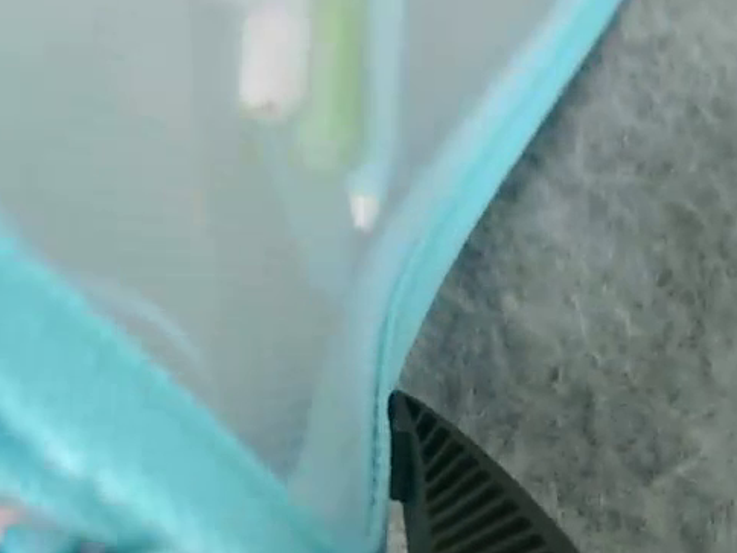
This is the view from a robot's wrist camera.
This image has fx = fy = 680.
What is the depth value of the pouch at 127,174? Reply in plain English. The camera sees the pouch at 127,174 at a depth of 165 millimeters.
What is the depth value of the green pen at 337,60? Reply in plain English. The camera sees the green pen at 337,60 at a depth of 176 millimeters.
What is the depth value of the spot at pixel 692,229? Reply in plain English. The camera sees the spot at pixel 692,229 at a depth of 201 millimeters.
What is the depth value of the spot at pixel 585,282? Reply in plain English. The camera sees the spot at pixel 585,282 at a depth of 196 millimeters.
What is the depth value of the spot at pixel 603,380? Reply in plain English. The camera sees the spot at pixel 603,380 at a depth of 193 millimeters.
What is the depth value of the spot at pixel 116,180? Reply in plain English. The camera sees the spot at pixel 116,180 at a depth of 164 millimeters.
